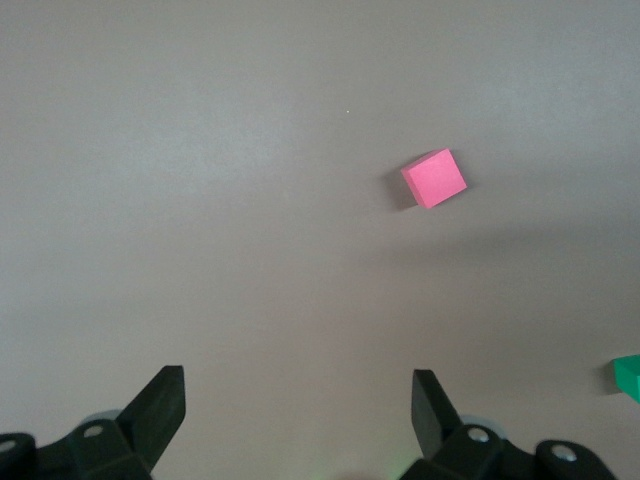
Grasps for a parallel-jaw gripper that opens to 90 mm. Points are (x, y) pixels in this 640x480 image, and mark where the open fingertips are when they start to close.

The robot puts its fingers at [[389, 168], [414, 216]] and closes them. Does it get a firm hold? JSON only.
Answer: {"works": false, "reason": "slips"}

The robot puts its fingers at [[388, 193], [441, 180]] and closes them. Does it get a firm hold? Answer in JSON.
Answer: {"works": false, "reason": "finger_hits_object"}

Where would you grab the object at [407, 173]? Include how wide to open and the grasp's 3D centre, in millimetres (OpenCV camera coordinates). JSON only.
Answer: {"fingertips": [[405, 192], [458, 163]], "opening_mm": 81, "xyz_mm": [152, -93, 543]}

